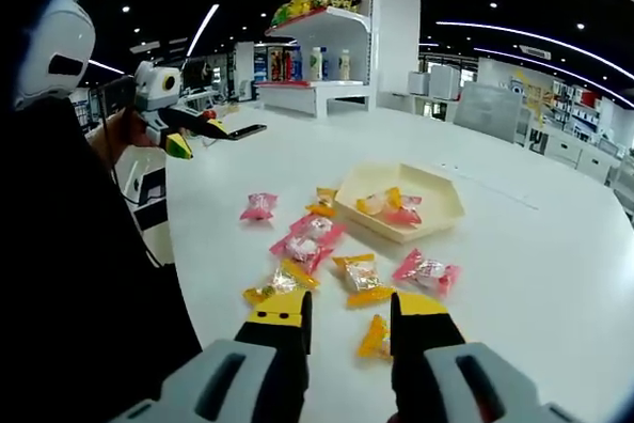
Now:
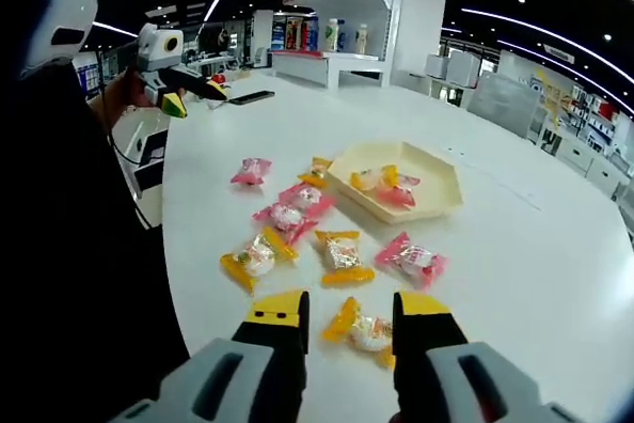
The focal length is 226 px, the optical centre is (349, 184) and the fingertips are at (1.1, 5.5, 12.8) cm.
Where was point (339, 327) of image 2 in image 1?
[371, 343]
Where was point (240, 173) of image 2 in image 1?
[249, 209]
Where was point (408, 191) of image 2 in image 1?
[413, 210]
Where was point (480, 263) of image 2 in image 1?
[489, 267]
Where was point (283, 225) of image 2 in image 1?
[300, 256]
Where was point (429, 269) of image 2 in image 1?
[445, 279]
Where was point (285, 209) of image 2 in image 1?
[300, 241]
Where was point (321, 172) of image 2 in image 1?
[328, 201]
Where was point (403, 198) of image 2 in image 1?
[410, 217]
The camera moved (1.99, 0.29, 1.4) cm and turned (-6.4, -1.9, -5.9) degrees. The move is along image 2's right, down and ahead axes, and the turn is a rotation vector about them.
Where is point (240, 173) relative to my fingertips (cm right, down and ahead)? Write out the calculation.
Match in image 1: (249, 209)
Lens distortion: too large to triangulate
Estimated depth ≈ 30.6 cm
Right of the camera ≈ -16.0 cm
Down from the camera ≈ -1.7 cm
Offset = (right, down, depth) − fingertips = (-16.0, -1.7, 30.6) − (1.1, 5.5, 12.8) = (-17.1, -7.2, 17.8) cm
Between the fingers? no
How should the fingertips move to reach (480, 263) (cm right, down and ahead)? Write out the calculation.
Match in image 1: (489, 267)
Lens distortion: too large to triangulate
Estimated depth ≈ 23.7 cm
Right of the camera ≈ 16.6 cm
Down from the camera ≈ 9.9 cm
Offset = (right, down, depth) − fingertips = (16.6, 9.9, 23.7) − (1.1, 5.5, 12.8) = (15.5, 4.4, 10.9) cm
Between the fingers? no
